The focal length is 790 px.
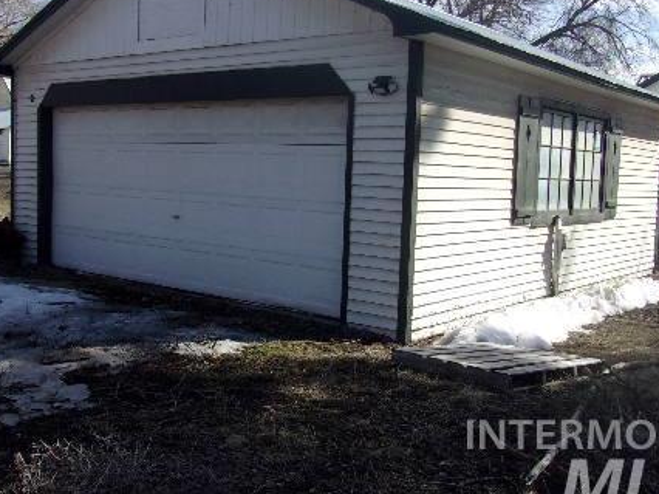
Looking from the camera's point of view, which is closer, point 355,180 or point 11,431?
point 11,431

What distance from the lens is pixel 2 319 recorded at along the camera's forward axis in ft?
23.6

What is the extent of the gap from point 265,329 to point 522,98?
367 centimetres

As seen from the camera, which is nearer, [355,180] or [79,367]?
[79,367]

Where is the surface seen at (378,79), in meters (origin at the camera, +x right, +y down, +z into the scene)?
(0.43, -1.46, 6.83)

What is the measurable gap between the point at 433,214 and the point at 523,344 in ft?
4.72

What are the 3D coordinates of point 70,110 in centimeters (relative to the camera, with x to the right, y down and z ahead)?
(-336, -177, 1016)

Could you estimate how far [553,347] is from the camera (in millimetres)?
7362

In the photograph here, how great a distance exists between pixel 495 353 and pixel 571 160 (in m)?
4.30

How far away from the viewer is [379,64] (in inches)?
272

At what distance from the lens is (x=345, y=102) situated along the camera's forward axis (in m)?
7.38

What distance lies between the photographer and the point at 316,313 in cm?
764

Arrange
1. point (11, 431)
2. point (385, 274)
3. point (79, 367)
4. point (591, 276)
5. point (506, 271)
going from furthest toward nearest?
1. point (591, 276)
2. point (506, 271)
3. point (385, 274)
4. point (79, 367)
5. point (11, 431)

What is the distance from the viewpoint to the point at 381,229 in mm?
6984

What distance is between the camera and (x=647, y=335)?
8145mm

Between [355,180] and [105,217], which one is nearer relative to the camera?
[355,180]

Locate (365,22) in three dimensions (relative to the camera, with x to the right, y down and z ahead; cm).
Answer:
(33, -201, 700)

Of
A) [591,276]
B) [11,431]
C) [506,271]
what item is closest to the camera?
[11,431]

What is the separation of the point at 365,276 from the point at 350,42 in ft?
7.00

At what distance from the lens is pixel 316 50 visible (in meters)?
7.38

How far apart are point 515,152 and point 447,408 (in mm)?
4030

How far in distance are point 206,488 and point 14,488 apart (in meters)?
0.85

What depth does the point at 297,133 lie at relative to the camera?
7771mm
